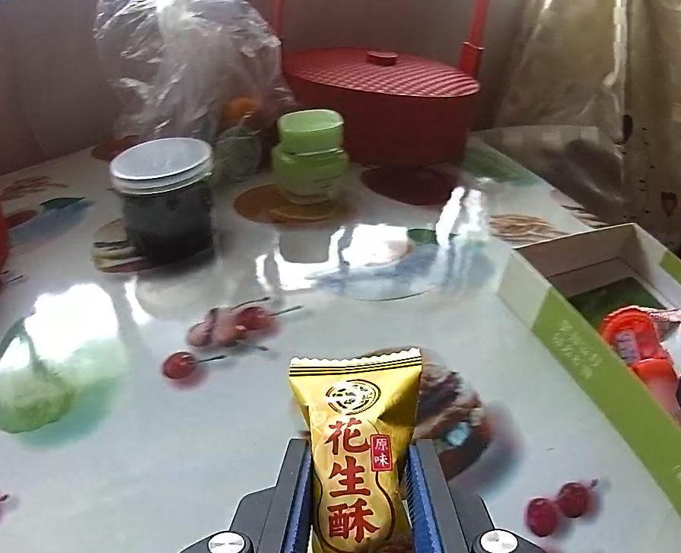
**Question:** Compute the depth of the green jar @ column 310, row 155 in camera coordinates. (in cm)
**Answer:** around 35.1 centimetres

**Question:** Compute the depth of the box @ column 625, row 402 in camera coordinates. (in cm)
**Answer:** around 20.8 centimetres

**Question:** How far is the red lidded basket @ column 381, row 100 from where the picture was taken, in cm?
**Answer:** around 40.0 centimetres

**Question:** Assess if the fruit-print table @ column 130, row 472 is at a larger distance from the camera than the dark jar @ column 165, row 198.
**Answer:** no

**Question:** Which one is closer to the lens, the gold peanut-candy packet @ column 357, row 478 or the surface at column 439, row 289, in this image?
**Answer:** the gold peanut-candy packet @ column 357, row 478

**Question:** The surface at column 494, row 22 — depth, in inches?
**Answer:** around 26.6 inches

